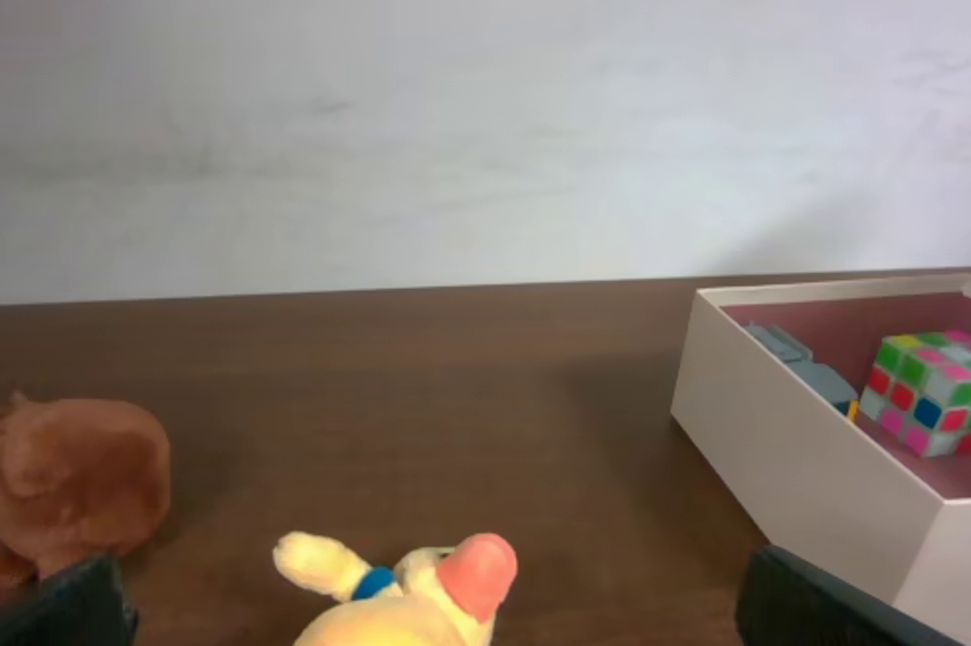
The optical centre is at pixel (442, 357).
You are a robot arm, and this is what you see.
How would the fingertips need to move, in centimetres along the camera axes x right, y down, z forward, to reach the plush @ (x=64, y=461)? Give x, y, z.

(-17.1, 1.4, 19.5)

